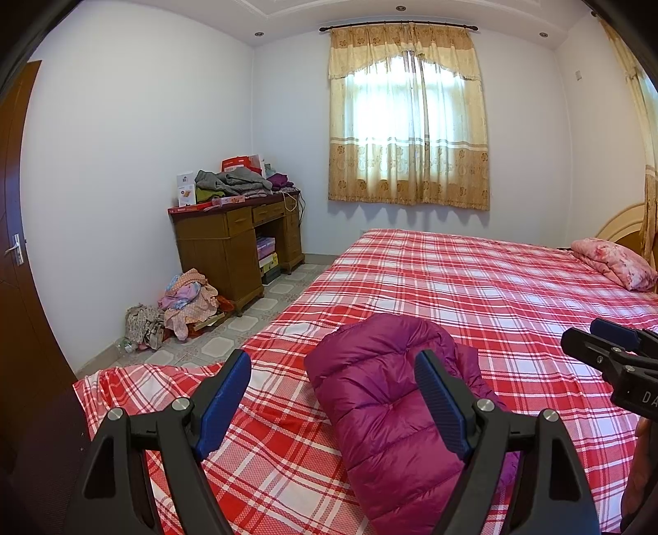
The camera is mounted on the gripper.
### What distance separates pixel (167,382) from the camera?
The camera sees pixel (167,382) at a depth of 14.2in.

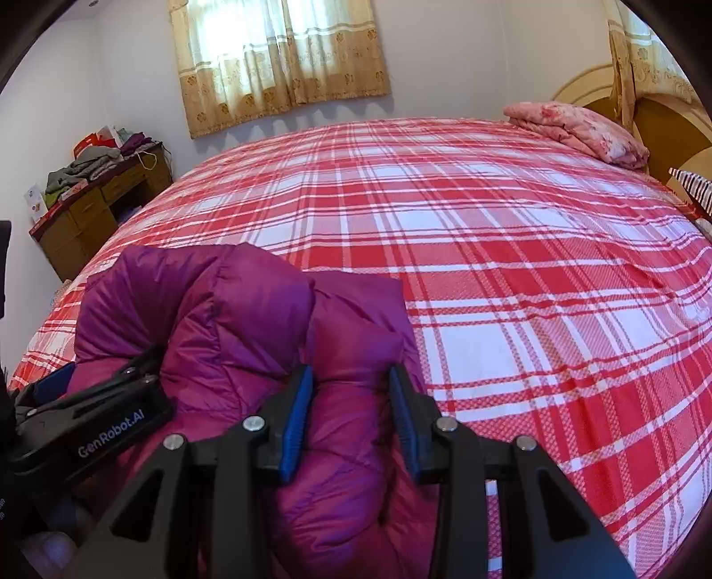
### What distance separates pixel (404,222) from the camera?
The camera sees pixel (404,222) at a depth of 10.9in.

